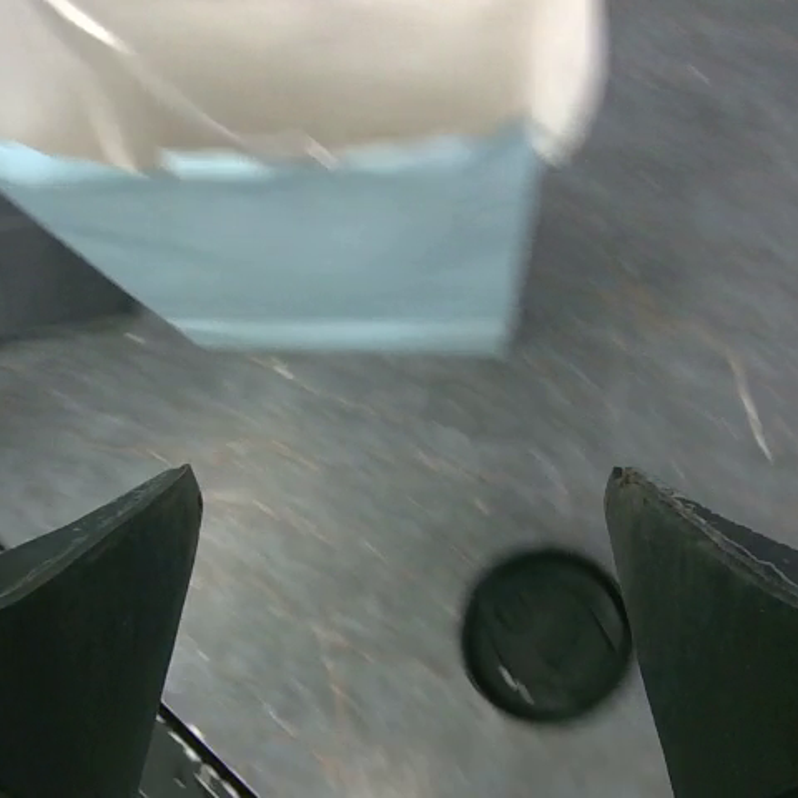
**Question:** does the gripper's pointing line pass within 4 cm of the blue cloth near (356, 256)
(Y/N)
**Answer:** N

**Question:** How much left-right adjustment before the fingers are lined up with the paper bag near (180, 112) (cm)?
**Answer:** left by 10.5

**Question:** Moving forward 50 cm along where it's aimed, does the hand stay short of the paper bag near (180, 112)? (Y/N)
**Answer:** N

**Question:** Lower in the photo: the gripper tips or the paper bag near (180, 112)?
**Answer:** the gripper tips

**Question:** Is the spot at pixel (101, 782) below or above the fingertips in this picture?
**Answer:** below

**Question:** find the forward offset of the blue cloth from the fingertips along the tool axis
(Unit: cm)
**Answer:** 16.8

